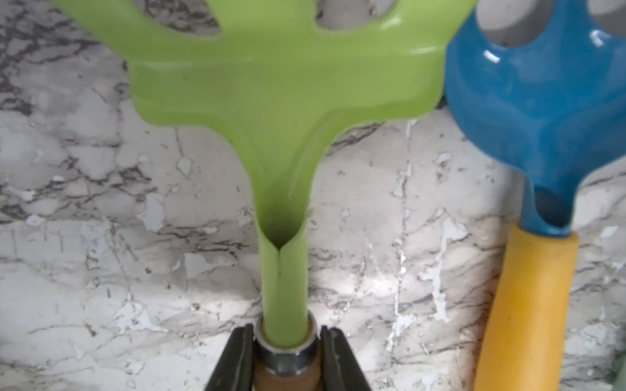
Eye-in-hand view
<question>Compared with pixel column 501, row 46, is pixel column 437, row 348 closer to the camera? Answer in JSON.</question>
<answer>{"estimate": false}</answer>
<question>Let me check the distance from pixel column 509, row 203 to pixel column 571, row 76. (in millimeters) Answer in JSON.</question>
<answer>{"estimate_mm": 43}</answer>
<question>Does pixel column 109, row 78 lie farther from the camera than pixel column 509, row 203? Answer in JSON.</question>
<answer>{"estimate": false}</answer>
